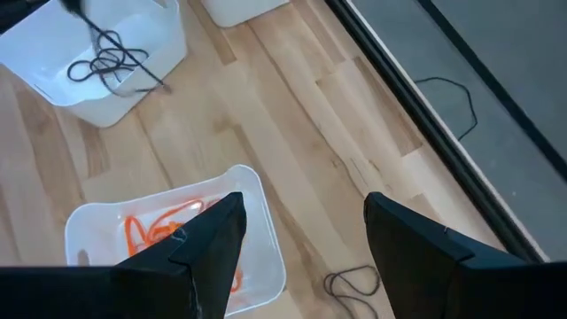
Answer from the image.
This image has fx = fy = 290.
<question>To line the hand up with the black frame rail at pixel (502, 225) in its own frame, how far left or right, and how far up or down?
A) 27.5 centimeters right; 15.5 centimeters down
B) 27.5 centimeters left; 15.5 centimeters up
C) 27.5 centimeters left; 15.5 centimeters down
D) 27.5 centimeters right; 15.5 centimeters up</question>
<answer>A)</answer>
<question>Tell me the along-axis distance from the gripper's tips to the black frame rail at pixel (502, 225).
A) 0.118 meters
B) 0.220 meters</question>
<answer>B)</answer>
